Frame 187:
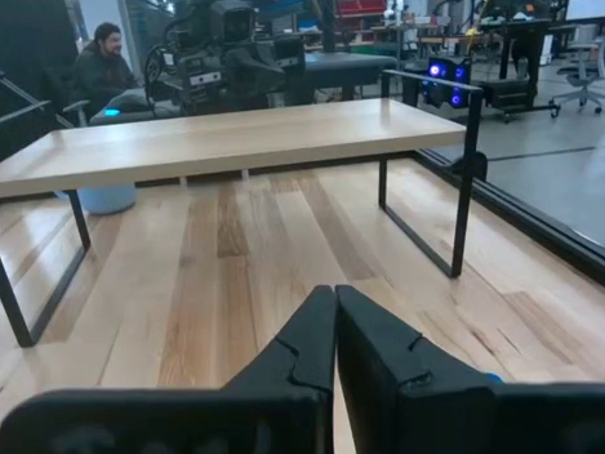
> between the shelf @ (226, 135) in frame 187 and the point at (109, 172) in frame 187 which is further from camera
the shelf @ (226, 135) in frame 187
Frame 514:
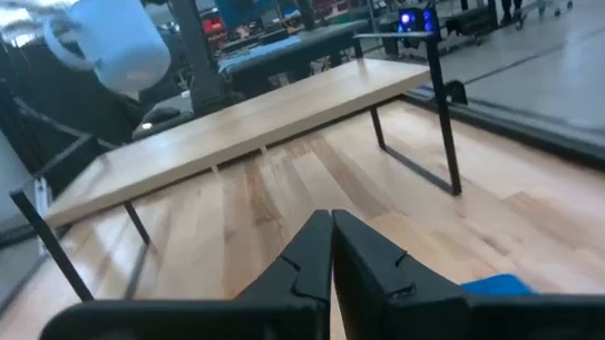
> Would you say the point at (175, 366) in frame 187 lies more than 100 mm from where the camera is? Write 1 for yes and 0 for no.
1
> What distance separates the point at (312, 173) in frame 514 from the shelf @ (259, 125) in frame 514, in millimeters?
243 mm
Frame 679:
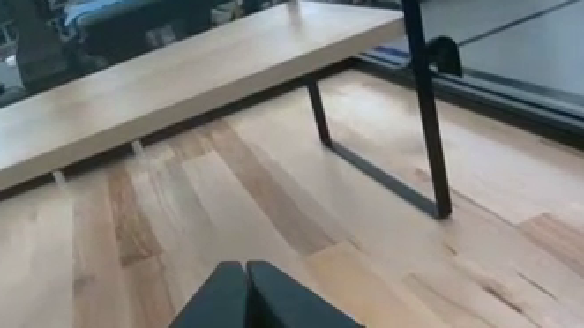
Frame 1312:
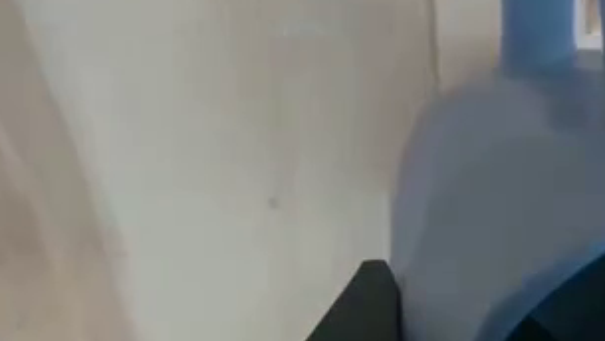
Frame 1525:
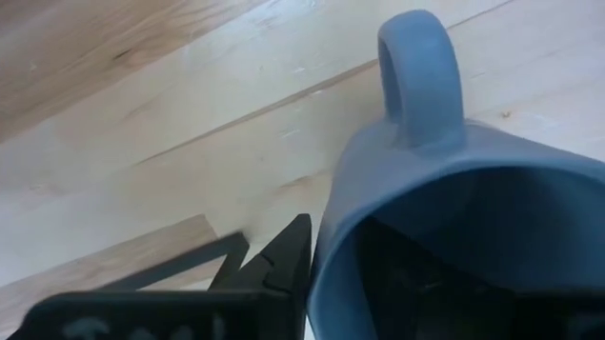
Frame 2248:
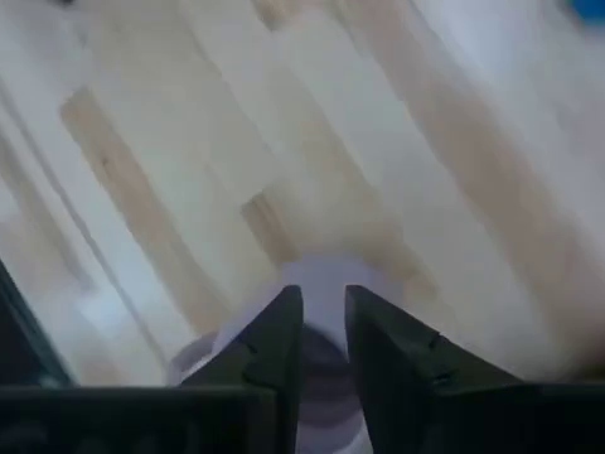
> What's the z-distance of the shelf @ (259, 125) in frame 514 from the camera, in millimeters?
358 mm
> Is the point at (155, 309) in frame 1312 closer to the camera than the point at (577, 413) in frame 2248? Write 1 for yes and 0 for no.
0
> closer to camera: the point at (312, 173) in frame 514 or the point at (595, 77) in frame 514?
the point at (312, 173) in frame 514
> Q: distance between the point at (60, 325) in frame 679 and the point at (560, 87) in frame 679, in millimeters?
2594 mm
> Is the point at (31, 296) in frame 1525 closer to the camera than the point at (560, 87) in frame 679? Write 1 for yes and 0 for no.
1
